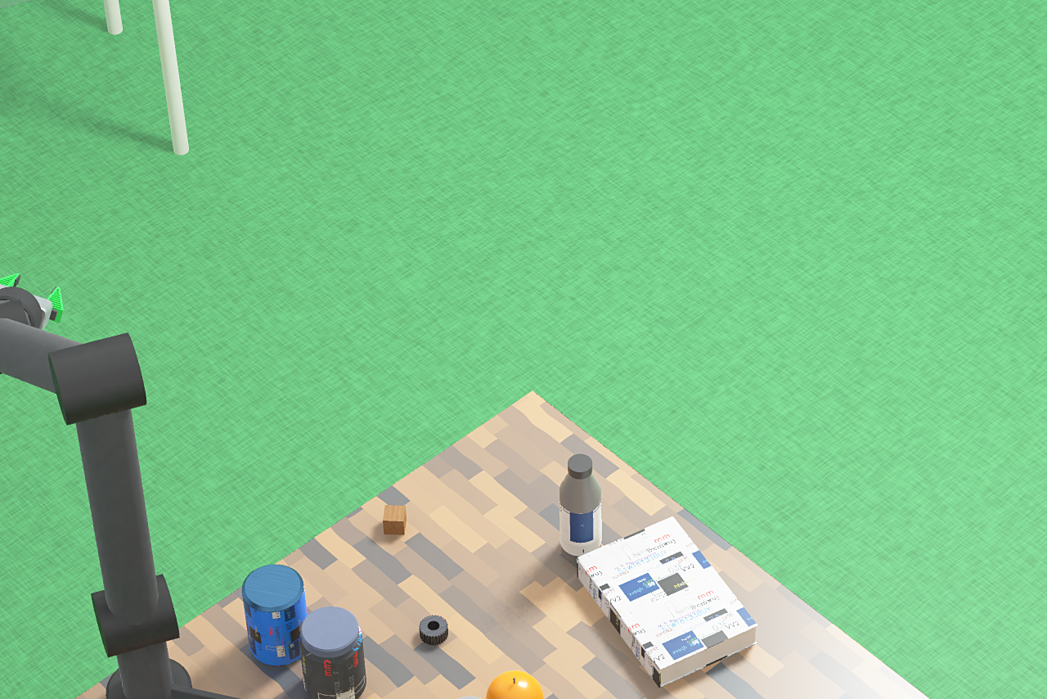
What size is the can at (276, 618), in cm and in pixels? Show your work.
Physical size ~ 12.5 cm
Edges: (270, 565), (282, 665)
Size in pixels = sqrt((282 - 270)**2 + (665 - 565)**2) = 101 px
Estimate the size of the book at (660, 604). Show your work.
Physical size ~ 14.4 cm
Edges: (620, 635), (711, 567)
Size in pixels = sqrt((711 - 620)**2 + (635 - 567)**2) = 114 px
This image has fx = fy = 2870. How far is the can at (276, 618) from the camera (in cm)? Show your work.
Distance = focal length * physical size / size in pixels = 2870 * 12.5 / 101 = 355.2 cm
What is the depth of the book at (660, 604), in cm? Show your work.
Distance = focal length * physical size / size in pixels = 2870 * 14.4 / 114 = 362.5 cm
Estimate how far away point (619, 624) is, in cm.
347.0
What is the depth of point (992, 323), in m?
4.838
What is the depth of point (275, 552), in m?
4.513
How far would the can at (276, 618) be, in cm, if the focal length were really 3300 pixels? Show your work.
Distance = focal length * physical size / size in pixels = 3300 * 12.5 / 101 = 408.4 cm
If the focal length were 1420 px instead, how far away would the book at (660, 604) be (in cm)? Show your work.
Distance = focal length * physical size / size in pixels = 1420 * 14.4 / 114 = 179.4 cm
